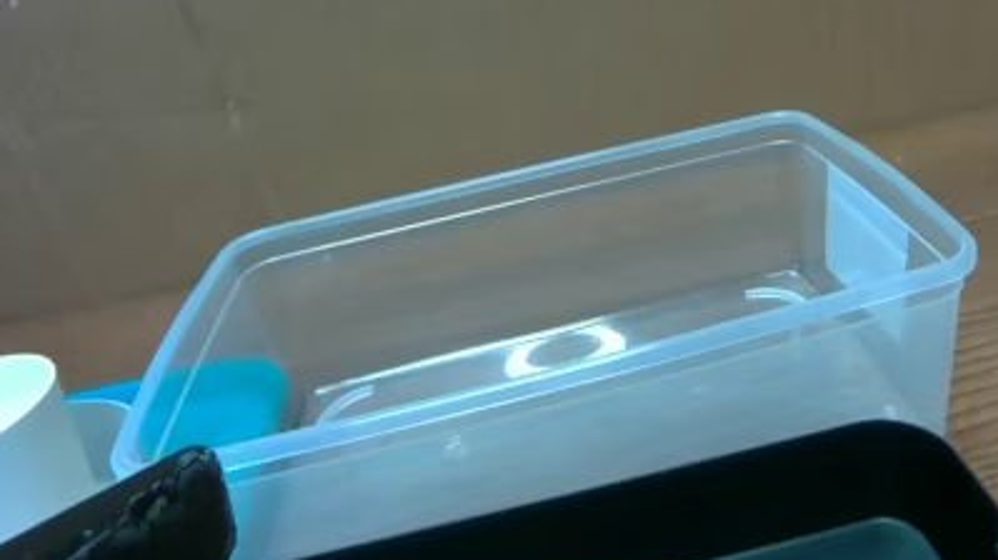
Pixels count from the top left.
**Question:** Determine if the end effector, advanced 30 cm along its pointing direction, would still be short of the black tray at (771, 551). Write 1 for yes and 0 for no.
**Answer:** 0

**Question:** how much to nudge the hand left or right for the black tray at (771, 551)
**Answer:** Right 5.9 cm.

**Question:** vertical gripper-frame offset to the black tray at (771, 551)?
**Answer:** Down 17.8 cm.

